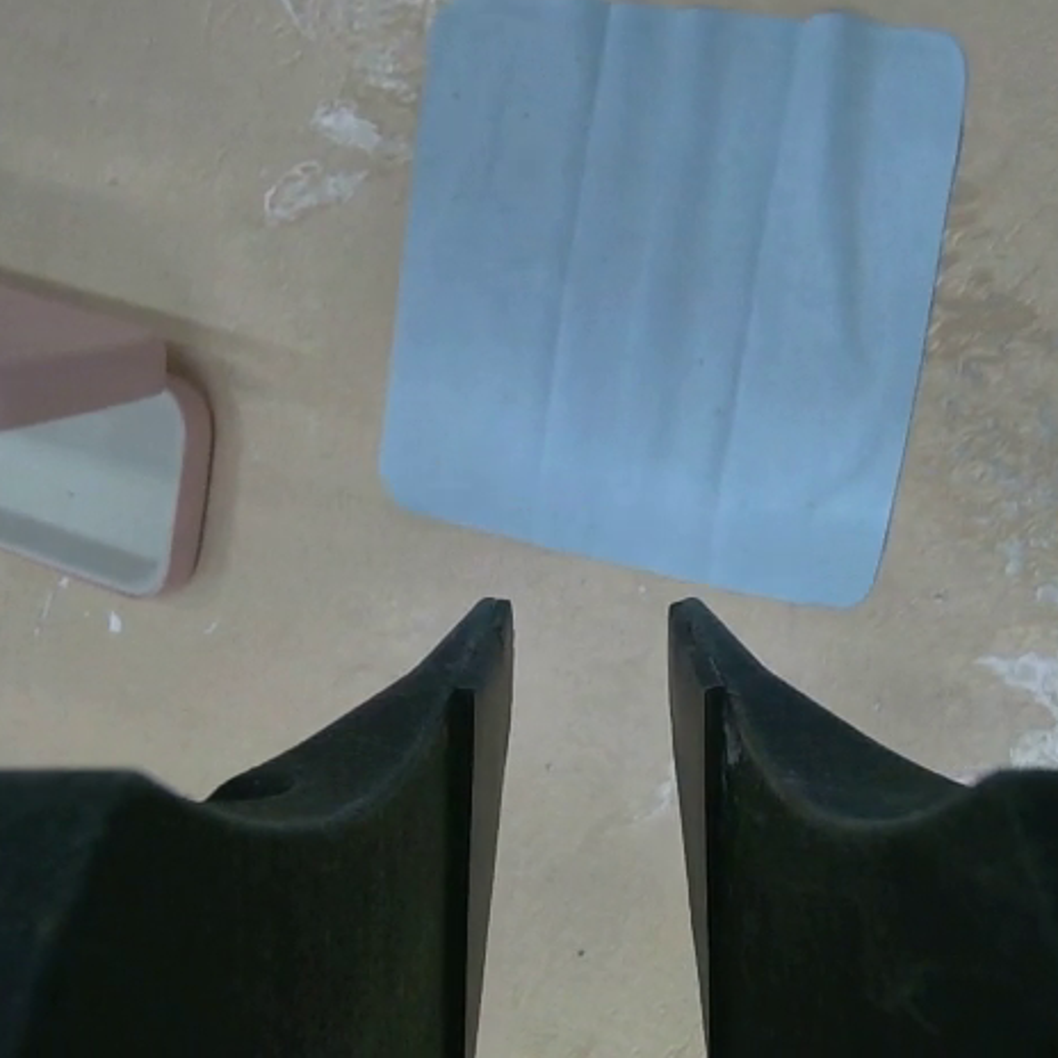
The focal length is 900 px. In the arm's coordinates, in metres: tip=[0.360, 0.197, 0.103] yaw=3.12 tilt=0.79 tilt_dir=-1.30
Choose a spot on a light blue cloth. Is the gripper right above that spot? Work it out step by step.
Light blue cloth: pixel (680, 208)
Where the gripper would land: (687, 537)
Error right in the image ≈ -0.002 m
Error up in the image ≈ 0.082 m
Image right, in the arm's axes = (cos(yaw), sin(yaw)) = (cos(3.12), sin(3.12)) = (-1.000, 0.022)
Image up, in the arm's axes = (-sin(yaw), cos(yaw)) = (-0.022, -1.000)
Move = error right × image right + error up × image up = -0.002 × (-1.000, 0.022) + 0.082 × (-0.022, -1.000) = (0.000, -0.082) m
New position = tip + move = (0.360, 0.197) + (0.000, -0.082) = (0.360, 0.115) m
Distance to move = √(0.000² + (-0.082)²) = 0.082 m
Lined up (within 0.02 m)? 0.082 ≥ 0.02, so no
